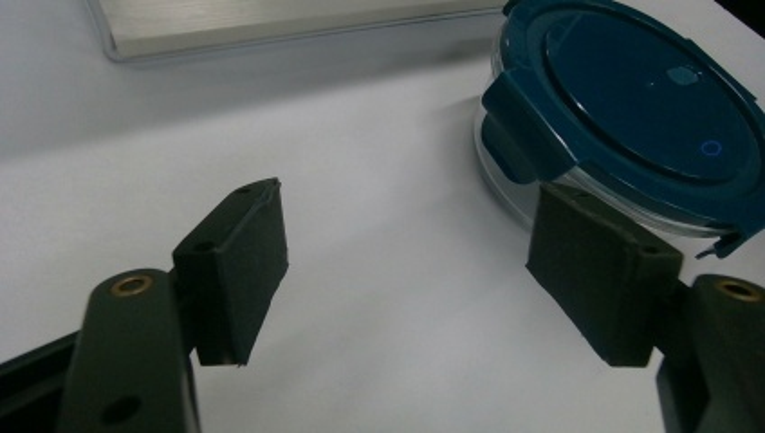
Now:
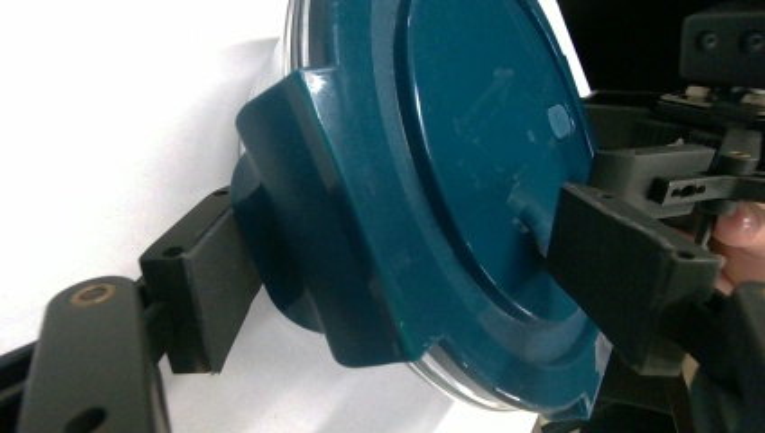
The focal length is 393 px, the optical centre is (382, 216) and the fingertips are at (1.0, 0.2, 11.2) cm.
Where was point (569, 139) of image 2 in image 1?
[698, 84]
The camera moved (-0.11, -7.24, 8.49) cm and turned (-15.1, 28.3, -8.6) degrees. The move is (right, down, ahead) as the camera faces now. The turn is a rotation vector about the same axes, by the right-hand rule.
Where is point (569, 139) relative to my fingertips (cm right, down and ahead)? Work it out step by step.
Match in image 1: (698, 84)
Lens distortion: small
Corrected for the turn = (698, 84) rotated by (15.1, -28.3, 8.6) degrees = (490, 33)
Disparity in y = 33 - 139 = -106 px
Pixels from centre = 33 - 216 = -183 px
Depth = (focal length · move down - pixels from centre · move ahead) / disparity = (393 · (-7.24) - (-183) · 8.49) / (-106) = (-2845.32 - (-1553.67)) / (-106) = -1291.65 / (-106) = 12.2 cm
Right of the camera = (x - centre x) · depth / focal length = (569 - 382) · 12.2 / 393 = 5.8 cm
Down from the camera = (y - centre y) · depth / focal length = (139 - 216) · 12.2 / 393 = -2.4 cm
Offset = (right, down, depth) - fingertips = (5.8, -2.4, 12.2) - (1.0, 0.2, 11.2) = (4.8, -2.6, 1.0) cm
Would closing now pinch that exact spot? no
